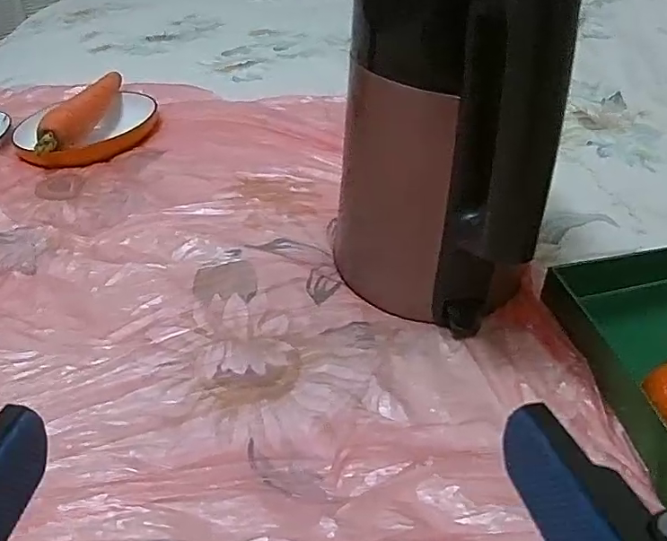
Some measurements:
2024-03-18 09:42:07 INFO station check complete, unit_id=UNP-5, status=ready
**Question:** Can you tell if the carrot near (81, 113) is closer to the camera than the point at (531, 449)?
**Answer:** No

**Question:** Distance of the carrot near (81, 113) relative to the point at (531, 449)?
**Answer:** ~57.1 cm

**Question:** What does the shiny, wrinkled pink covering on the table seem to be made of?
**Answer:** Thin plastic film

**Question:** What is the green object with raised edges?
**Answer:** A tray

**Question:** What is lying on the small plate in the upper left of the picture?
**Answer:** It is a carrot.

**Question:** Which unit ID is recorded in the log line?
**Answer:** The unit ID recorded is UNP-5.

